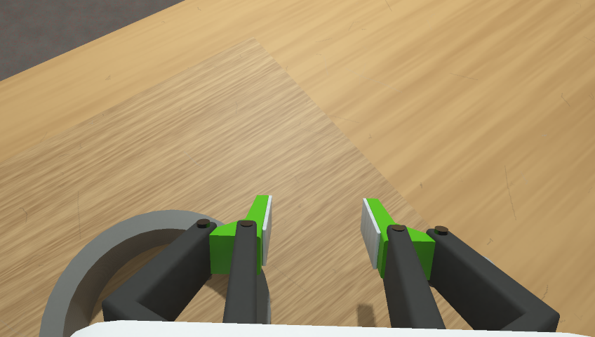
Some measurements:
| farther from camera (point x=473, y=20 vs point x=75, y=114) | point x=473, y=20 |
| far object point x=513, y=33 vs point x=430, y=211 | point x=513, y=33 |
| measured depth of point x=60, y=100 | 9.4 inches |
